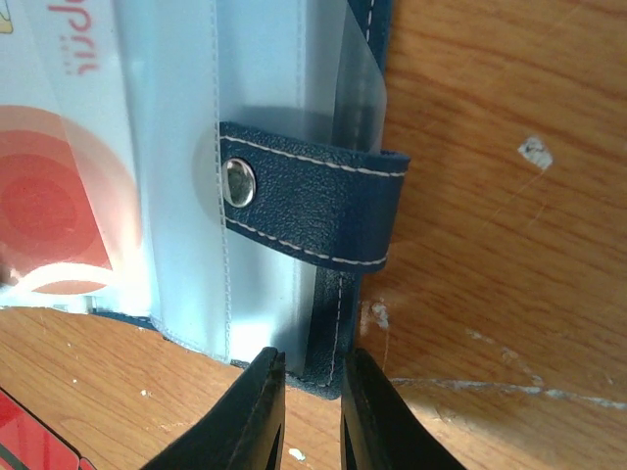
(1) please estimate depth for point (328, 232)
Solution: approx. 6.8 centimeters
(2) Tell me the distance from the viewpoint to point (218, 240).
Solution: approx. 8.2 centimeters
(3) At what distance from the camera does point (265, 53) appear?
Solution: approx. 6.8 centimeters
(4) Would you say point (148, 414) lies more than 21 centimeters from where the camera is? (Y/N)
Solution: N
